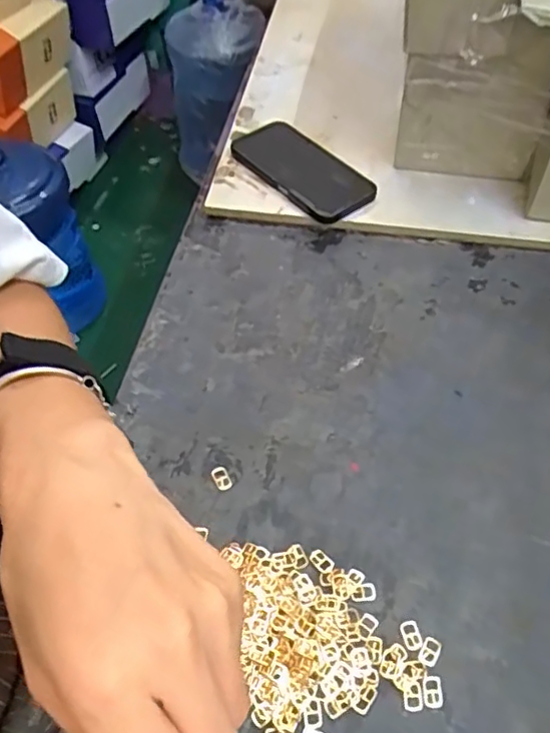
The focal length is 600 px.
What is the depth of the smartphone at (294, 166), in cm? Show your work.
Opposite edges: (244, 134), (355, 212)
Actual size across the view ≈ 14.7 cm
Size in the image = √((355 - 244)² + (212 - 134)²) = 136 px
Depth = focal length × actual size / size in the image = 600 × 14.7 / 136 = 64.9 cm
